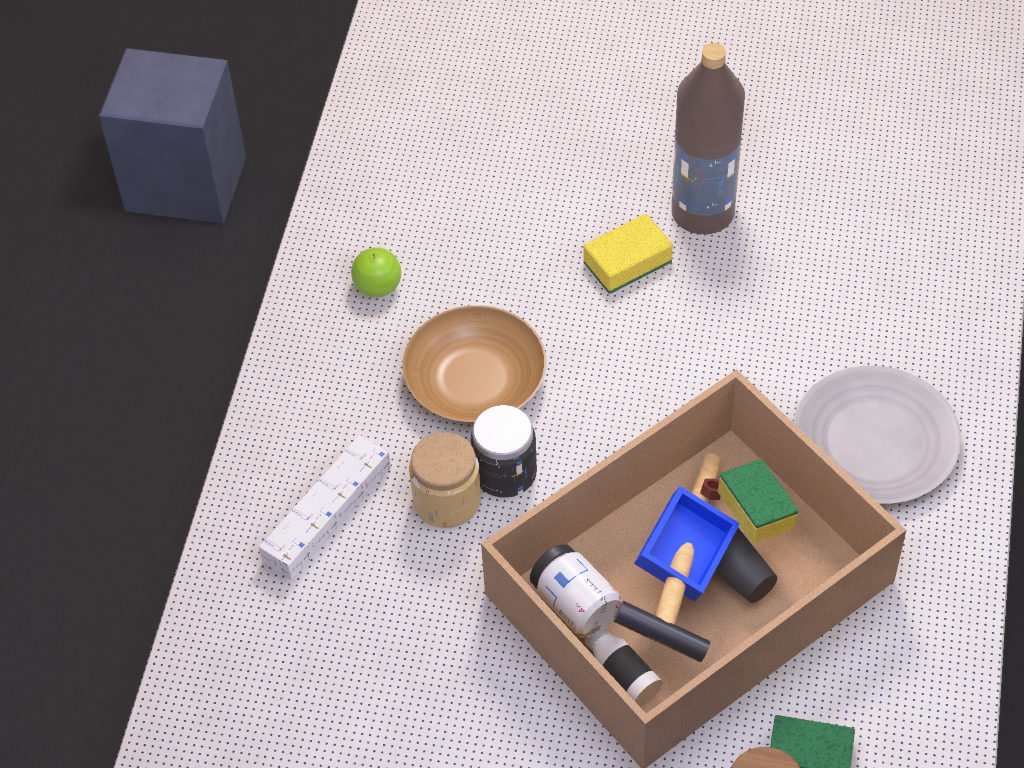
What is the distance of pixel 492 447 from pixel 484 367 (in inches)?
8.40

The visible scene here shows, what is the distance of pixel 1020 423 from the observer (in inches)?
143.24

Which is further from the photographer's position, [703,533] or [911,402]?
[911,402]

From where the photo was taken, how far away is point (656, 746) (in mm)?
2438

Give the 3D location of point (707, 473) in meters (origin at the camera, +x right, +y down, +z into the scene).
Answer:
(0.243, 0.111, 2.648)

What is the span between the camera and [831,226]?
2.922 meters

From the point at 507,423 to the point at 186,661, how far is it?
484 millimetres

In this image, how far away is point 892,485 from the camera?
104.99 inches

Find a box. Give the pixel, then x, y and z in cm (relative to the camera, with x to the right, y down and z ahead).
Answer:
[325, 507], at (-23.1, 15.3, 263.8)

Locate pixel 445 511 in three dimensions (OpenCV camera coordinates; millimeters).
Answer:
(-82, 157, 2621)

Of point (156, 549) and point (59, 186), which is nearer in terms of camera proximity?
point (156, 549)

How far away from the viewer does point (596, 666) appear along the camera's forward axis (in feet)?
7.899

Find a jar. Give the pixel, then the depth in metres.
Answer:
(445, 480), 2.582 metres

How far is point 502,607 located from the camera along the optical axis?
2573 mm

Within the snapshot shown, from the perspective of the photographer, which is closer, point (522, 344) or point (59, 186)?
point (522, 344)

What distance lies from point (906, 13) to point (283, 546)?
1.266 meters

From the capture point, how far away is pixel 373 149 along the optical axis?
9.934 feet

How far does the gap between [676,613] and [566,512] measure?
0.674ft

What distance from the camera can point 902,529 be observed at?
250.0 cm
